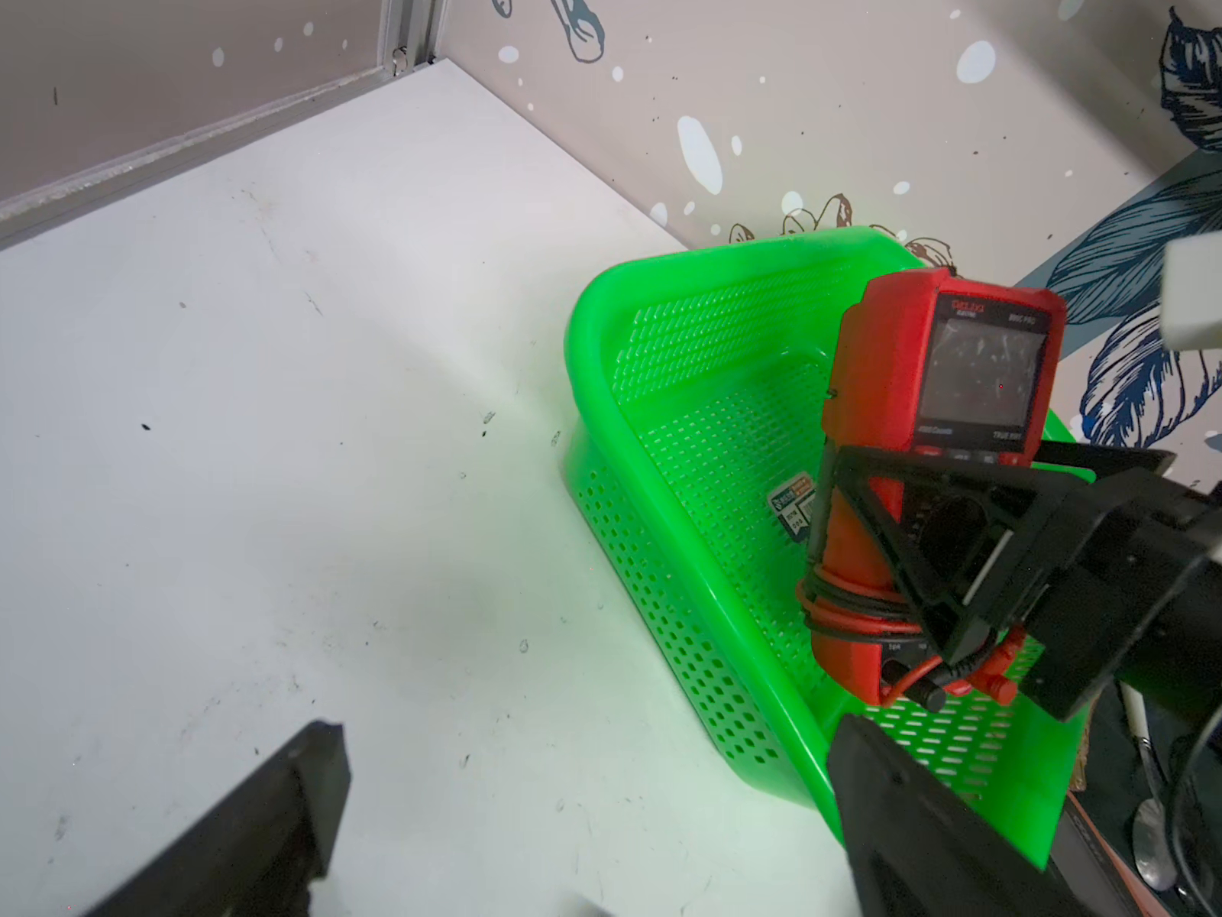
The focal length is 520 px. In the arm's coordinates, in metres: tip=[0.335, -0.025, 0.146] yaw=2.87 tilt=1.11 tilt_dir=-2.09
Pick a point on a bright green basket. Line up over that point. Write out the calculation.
Bright green basket: pixel (699, 345)
Going straight down, the gripper lands at: (433, 776)
Offset right in the image ≈ 0.117 m
Offset up in the image ≈ 0.215 m
Image right, in the arm's axes = (cos(yaw), sin(yaw)) = (cos(2.87), sin(2.87)) = (-0.963, 0.268)
Image up, in the arm's axes = (-sin(yaw), cos(yaw)) = (-0.268, -0.963)
Move = offset right × image right + offset up × image up = 0.117 × (-0.963, 0.268) + 0.215 × (-0.268, -0.963) = (-0.170, -0.176) m
Target = tip + move = (0.335, -0.025) + (-0.170, -0.176) = (0.165, -0.201) m
Length of the move = √((-0.170)² + (-0.176)²) = 0.245 m
Already lined up (within 0.02 m)? 0.245 ≥ 0.02, so no
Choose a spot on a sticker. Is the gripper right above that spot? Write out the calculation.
Sticker: pixel (790, 501)
Going straight down, the gripper lands at: (433, 776)
Offset right in the image ≈ 0.212 m
Offset up in the image ≈ 0.152 m
Image right, in the arm's axes = (cos(yaw), sin(yaw)) = (cos(2.87), sin(2.87)) = (-0.963, 0.268)
Image up, in the arm's axes = (-sin(yaw), cos(yaw)) = (-0.268, -0.963)
Move = offset right × image right + offset up × image up = 0.212 × (-0.963, 0.268) + 0.152 × (-0.268, -0.963) = (-0.245, -0.090) m
Target = tip + move = (0.335, -0.025) + (-0.245, -0.090) = (0.090, -0.115) m
Length of the move = √((-0.245)² + (-0.090)²) = 0.261 m
Lined up (within 0.02 m)? 0.261 ≥ 0.02, so no
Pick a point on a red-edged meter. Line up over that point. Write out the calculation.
Red-edged meter: pixel (948, 345)
Going straight down, the gripper lands at: (433, 776)
Offset right in the image ≈ 0.146 m
Offset up in the image ≈ 0.133 m
Image right, in the arm's axes = (cos(yaw), sin(yaw)) = (cos(2.87), sin(2.87)) = (-0.963, 0.268)
Image up, in the arm's axes = (-sin(yaw), cos(yaw)) = (-0.268, -0.963)
Move = offset right × image right + offset up × image up = 0.146 × (-0.963, 0.268) + 0.133 × (-0.268, -0.963) = (-0.176, -0.089) m
Target = tip + move = (0.335, -0.025) + (-0.176, -0.089) = (0.159, -0.114) m
Length of the move = √((-0.176)² + (-0.089)²) = 0.197 m
Already lined up (within 0.02 m)? 0.197 ≥ 0.02, so no
